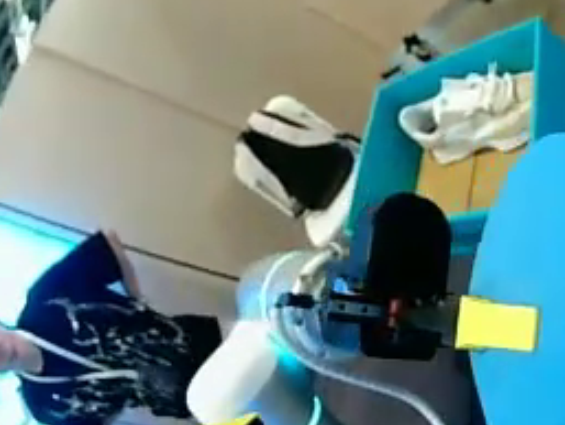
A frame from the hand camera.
farther from viewpoint the white shoe at (475, 113) vs the point at (442, 271): The white shoe at (475, 113).
depth at the insole at (548, 353): 0.18 m.
the point at (135, 417) or the point at (453, 404) nearer camera: The point at (453, 404).
point-to-point distance the point at (278, 29)–the point at (442, 271): 2.20 m.
viewer distance to the point at (304, 84): 2.33 m.
viewer distance to the point at (161, 97): 2.00 m.
